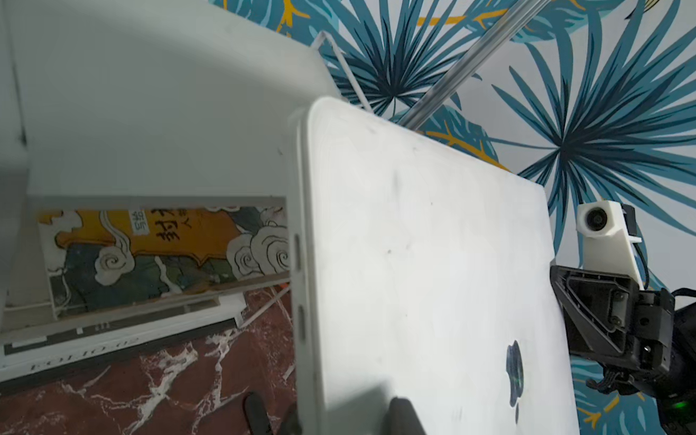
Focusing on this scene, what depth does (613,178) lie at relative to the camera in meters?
0.643

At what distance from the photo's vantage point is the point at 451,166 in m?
0.147

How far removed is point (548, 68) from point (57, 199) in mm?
804

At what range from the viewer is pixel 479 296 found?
0.152m

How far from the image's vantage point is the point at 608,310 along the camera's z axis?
0.984 ft

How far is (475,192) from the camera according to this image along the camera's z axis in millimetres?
165

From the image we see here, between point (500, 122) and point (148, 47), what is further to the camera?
point (500, 122)

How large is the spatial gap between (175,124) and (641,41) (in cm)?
76.2

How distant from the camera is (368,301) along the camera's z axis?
89mm

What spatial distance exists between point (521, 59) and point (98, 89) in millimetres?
773

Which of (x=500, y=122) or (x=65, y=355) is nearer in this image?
(x=65, y=355)

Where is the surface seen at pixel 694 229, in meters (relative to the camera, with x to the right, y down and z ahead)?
(0.563, 0.018, 0.577)

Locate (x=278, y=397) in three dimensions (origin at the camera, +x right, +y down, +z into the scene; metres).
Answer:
(-0.107, 0.260, 0.550)

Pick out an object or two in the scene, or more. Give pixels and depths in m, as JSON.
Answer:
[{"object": "laptop", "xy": [417, 254], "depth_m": 0.114}]

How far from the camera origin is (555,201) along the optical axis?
2.316 ft

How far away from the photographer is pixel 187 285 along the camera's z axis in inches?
12.72

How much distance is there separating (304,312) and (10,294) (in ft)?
0.916

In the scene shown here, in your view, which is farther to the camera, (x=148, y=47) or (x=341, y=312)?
(x=148, y=47)
